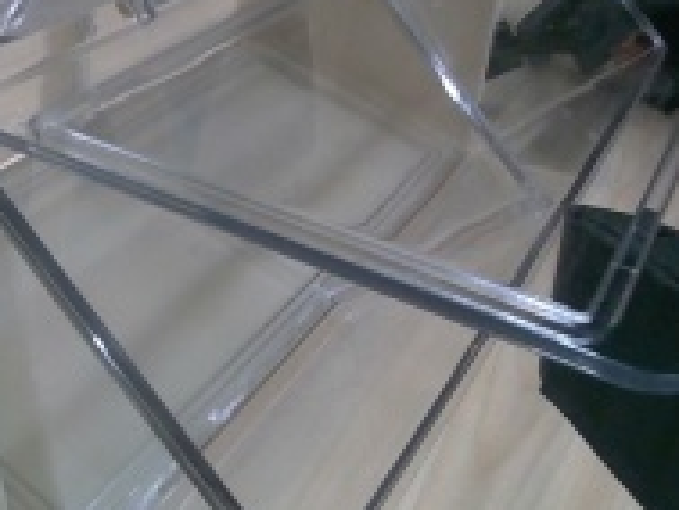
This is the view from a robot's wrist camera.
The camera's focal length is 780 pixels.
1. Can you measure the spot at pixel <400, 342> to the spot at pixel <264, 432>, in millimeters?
The distance separating the spot at pixel <400, 342> and the spot at pixel <264, 432> is roughly 62 mm.
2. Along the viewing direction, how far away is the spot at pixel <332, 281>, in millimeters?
The z-distance from the camera to the spot at pixel <332, 281> is 276 mm.
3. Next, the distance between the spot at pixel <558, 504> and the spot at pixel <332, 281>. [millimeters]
Straight-line distance, the spot at pixel <558, 504> to the spot at pixel <332, 281>: 94 mm.
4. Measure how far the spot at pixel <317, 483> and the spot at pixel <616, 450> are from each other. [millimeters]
distance from the spot at pixel <317, 483> to the spot at pixel <616, 450> is roughly 139 mm
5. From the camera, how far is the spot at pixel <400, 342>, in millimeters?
The scene depth at the spot at pixel <400, 342> is 267 mm.
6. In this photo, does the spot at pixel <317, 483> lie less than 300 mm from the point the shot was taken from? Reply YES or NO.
YES
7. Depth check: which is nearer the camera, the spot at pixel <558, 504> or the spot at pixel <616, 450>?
The spot at pixel <558, 504> and the spot at pixel <616, 450> differ in depth, and the closer of them is the spot at pixel <616, 450>.
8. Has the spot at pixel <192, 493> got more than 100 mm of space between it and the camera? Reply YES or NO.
YES
